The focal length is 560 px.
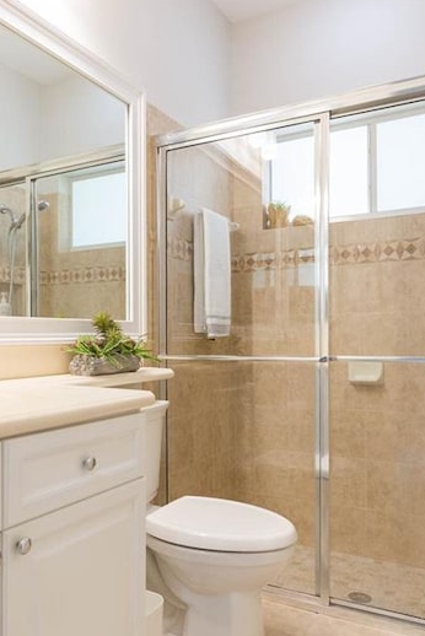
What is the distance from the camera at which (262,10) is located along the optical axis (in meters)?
2.91

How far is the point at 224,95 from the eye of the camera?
2.94 metres

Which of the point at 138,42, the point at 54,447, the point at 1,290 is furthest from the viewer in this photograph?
the point at 138,42

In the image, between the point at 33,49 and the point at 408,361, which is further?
the point at 408,361

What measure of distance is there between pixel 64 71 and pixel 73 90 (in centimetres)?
6

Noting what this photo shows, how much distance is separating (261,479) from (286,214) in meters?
1.11

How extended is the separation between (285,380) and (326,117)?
1.01 meters

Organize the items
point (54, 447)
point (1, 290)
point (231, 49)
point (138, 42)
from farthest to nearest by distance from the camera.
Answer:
point (231, 49) → point (138, 42) → point (1, 290) → point (54, 447)

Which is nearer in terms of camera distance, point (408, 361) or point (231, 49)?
point (408, 361)

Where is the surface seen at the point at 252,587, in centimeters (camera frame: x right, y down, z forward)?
(11, 76, 155)

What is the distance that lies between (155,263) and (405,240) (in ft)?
3.37

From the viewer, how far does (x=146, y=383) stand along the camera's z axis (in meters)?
2.23

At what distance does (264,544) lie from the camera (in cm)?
152

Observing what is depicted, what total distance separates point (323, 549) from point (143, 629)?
0.99m

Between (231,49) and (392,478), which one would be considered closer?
(392,478)

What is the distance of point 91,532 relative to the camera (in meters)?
1.07

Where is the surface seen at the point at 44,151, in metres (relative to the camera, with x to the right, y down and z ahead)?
(-0.53, -0.52, 1.74)

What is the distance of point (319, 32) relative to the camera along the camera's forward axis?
2.80 m

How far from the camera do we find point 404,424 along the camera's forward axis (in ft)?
7.60

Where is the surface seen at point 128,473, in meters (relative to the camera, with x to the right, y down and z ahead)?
(-0.18, 0.34, 1.19)

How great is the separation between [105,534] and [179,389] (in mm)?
1266

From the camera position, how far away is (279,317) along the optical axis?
2291 mm

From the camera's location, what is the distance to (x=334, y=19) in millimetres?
2766
